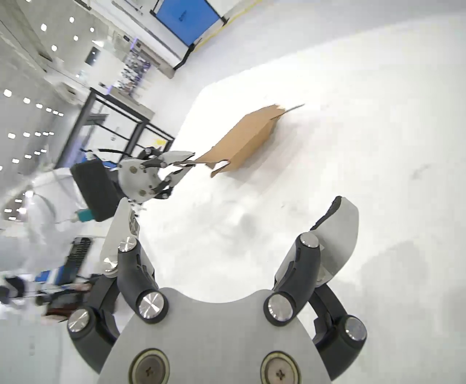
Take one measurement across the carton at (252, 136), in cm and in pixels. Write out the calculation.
Real size ≈ 6.7 cm
Edge pixels: (238, 121), (261, 146)
Size in pixels = √((261 − 238)² + (146 − 121)²) = 34 px
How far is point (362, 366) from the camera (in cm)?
14.2
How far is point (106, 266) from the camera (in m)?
0.085
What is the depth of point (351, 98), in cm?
22.9
